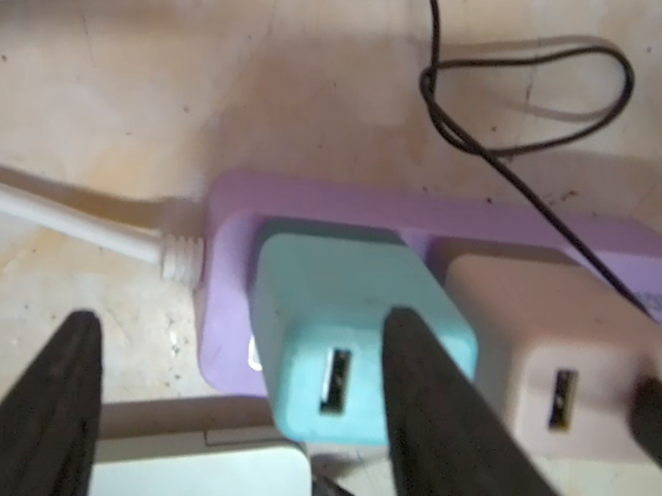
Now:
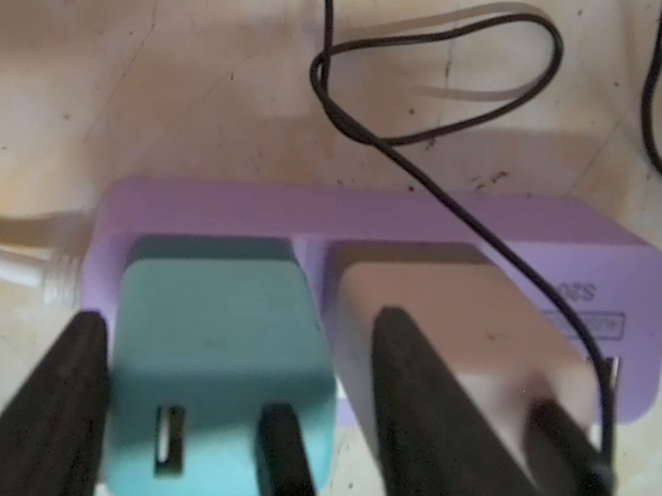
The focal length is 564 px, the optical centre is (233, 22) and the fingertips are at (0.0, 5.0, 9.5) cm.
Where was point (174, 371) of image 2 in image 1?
[345, 321]
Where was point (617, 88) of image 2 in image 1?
out of view
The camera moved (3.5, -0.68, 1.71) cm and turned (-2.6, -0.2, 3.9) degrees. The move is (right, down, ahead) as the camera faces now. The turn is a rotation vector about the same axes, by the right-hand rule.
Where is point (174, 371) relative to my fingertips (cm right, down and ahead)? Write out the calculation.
In image 1: (345, 321)
Lens distortion: small
Without the rotation = (345, 321) rotated by (2.6, 0.2, -3.9) degrees = (363, 281)
Shift in x = 363 − 174 = 189 px
Pixels from centre = 363 − 233 = 130 px
Depth = (focal length × move right − pixels from centre × move ahead) / shift = (564 × 3.5 − 130 × 1.71) / 189 = (1974 − 222.3) / 189 = 1751.7 / 189 = 9.3 cm
Right of the camera ≈ -1.0 cm
Down from the camera ≈ 5.4 cm
From the fingertips = (right, down, depth) − fingertips = (-1.0, 5.4, 9.3) − (0.0, 5.0, 9.5) = (-1.0, 0.4, -0.2) cm
Between the fingers? yes
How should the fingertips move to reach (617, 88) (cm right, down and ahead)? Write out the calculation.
In image 1: out of view, so can't triangulate
Depth by eye ≈ 17.7 cm
Right of the camera ≈ 12.0 cm
Down from the camera ≈ 1.9 cm
From the fingertips = (right, down, depth) − fingertips = (12.0, 1.9, 17.7) − (0.0, 5.0, 9.5) = (12.0, -3.1, 8.2) cm
Between the fingers? no
